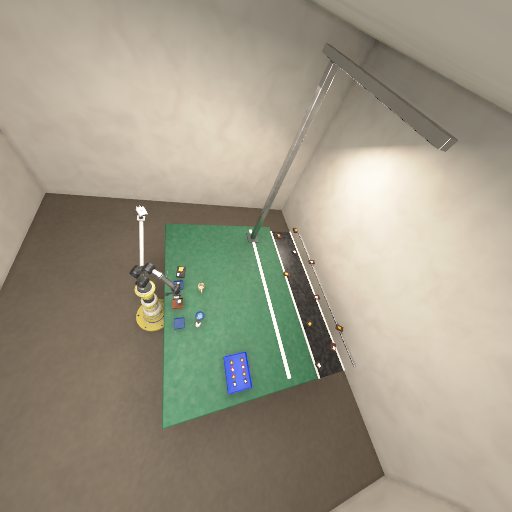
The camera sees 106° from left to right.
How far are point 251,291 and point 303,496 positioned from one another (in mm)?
2224

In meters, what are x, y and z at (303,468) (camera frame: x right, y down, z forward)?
(0.536, 2.400, 2.174)

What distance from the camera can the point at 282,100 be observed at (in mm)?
2661

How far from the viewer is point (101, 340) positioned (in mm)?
2243

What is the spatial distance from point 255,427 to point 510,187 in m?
3.24

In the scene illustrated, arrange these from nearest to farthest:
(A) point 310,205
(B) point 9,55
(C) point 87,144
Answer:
1. (B) point 9,55
2. (C) point 87,144
3. (A) point 310,205

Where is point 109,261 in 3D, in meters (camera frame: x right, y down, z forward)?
(-2.091, 0.079, 2.748)

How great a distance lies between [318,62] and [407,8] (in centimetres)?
334.9

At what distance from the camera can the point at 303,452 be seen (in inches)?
88.62

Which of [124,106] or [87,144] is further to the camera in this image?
[87,144]

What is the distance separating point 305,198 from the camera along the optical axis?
3702 millimetres

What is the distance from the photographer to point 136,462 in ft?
6.00

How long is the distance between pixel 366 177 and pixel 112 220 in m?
3.83

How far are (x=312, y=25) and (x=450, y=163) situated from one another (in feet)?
6.82

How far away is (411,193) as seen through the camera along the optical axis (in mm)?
2026

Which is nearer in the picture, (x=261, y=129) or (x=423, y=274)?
(x=423, y=274)

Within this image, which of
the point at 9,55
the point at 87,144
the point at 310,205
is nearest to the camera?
the point at 9,55

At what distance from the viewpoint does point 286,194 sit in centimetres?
419.0

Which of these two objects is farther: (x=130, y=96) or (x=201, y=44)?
(x=130, y=96)

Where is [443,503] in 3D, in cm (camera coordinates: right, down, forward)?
(176.3, 232.7, 181.0)

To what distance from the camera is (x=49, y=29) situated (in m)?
1.77

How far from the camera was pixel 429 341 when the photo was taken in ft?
6.27

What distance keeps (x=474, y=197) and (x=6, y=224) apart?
15.963 ft
